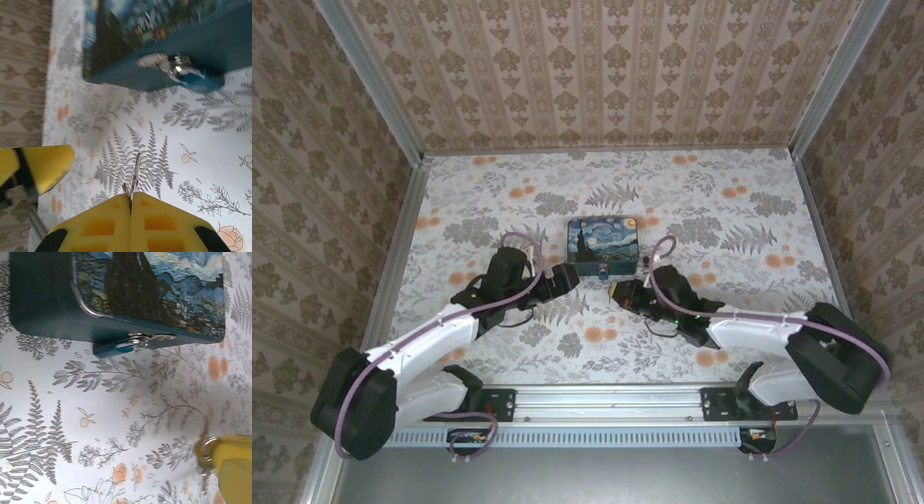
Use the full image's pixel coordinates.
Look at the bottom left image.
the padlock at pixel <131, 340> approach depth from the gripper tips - 116 millimeters
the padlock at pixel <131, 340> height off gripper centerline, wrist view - 11 millimeters up
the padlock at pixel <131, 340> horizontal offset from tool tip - 17 millimeters right
